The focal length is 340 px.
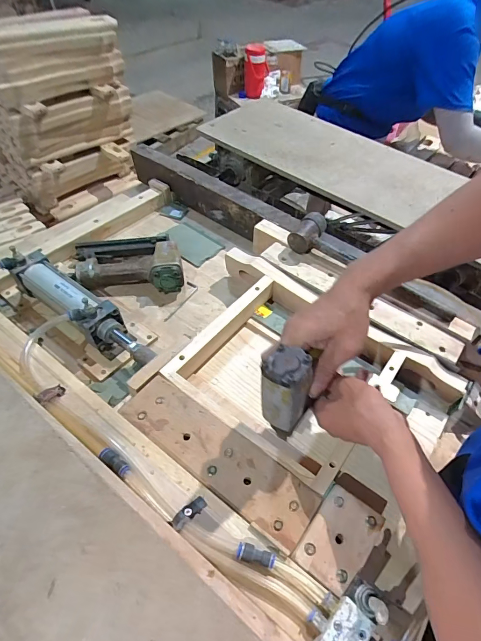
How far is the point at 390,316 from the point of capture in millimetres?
594

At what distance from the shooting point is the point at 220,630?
0.833 ft

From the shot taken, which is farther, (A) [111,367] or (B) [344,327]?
(A) [111,367]

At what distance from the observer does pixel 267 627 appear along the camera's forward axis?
0.923 ft

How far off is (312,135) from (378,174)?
228 mm

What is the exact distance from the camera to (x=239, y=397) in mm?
549

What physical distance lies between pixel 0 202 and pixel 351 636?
5.688 feet

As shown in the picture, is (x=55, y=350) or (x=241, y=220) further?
(x=241, y=220)

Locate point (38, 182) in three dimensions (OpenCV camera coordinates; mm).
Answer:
(-799, -537, 1512)

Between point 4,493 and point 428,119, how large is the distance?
5.201 feet

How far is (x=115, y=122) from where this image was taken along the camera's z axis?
5.078 ft

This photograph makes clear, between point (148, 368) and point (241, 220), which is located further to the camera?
point (241, 220)

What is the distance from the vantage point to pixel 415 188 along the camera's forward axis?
0.751 meters

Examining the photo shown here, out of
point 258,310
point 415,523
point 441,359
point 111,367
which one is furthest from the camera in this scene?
point 258,310

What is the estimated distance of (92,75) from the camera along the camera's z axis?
1.403 meters

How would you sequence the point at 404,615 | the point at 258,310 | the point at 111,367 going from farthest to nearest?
the point at 258,310 > the point at 111,367 > the point at 404,615

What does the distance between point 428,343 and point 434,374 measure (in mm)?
56

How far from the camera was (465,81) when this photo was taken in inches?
35.58

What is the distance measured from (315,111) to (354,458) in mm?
1137

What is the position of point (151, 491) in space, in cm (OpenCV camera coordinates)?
(-10.2, 20.0, 38.9)

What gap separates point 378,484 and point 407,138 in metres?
1.379

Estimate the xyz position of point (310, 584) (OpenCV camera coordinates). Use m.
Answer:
(0.073, 0.278, 0.329)

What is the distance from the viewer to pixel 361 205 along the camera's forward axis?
729mm
